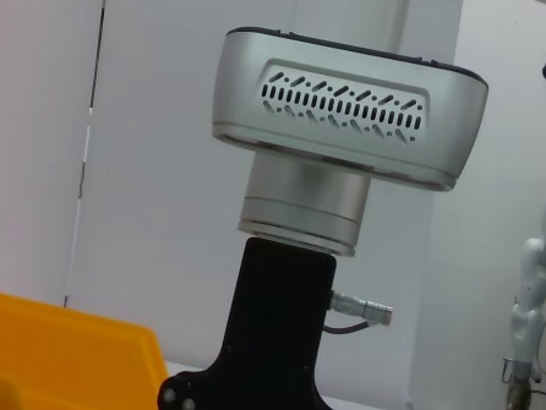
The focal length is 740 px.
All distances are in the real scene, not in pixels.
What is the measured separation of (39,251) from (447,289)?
193.5cm

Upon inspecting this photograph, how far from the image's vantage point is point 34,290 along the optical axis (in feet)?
2.616

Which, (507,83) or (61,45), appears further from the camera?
(507,83)

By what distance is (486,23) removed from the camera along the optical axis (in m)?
2.487

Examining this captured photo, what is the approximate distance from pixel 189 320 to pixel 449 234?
181.5 centimetres

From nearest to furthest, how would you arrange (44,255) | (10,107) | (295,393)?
(295,393) < (10,107) < (44,255)

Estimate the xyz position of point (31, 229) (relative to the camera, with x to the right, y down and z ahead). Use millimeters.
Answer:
(-252, 26, 770)

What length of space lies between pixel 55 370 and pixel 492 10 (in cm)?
228.7

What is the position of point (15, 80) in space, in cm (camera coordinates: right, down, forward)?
(-24.6, -11.9, 70.1)

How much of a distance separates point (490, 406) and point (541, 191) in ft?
2.357

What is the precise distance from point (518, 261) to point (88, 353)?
2.179 m

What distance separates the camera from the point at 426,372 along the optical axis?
255.6 centimetres

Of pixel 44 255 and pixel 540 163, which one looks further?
pixel 540 163

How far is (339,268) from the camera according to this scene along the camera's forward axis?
31.91 inches

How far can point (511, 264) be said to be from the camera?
2.479 m

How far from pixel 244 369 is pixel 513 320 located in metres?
2.118

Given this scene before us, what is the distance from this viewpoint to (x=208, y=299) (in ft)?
2.745

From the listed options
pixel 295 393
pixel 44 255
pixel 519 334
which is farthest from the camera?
pixel 519 334

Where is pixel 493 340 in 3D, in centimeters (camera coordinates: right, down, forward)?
(71.4, 44.0, 249.2)

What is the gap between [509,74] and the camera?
2475mm

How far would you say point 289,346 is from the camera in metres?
0.321

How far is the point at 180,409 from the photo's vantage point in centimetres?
32.0
